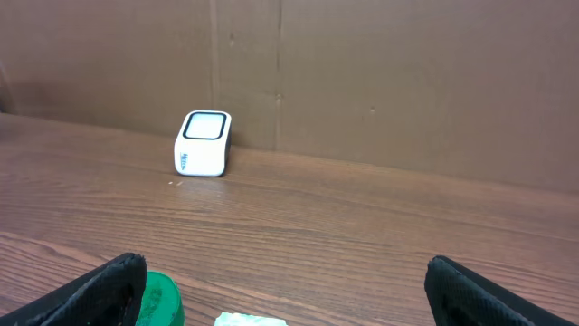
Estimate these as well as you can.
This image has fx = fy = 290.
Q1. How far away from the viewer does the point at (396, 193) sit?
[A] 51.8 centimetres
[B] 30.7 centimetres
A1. A

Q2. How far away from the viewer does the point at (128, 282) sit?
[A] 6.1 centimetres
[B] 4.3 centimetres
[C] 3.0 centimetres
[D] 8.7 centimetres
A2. D

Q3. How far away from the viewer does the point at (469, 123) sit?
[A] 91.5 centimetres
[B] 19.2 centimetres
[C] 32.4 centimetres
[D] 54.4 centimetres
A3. D

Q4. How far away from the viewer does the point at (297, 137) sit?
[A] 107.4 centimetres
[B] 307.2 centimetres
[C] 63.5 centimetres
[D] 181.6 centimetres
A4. C

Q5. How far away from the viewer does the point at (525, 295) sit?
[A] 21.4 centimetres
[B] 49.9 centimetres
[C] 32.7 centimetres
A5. C

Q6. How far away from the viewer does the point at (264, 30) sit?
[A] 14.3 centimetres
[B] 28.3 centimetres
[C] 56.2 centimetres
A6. C

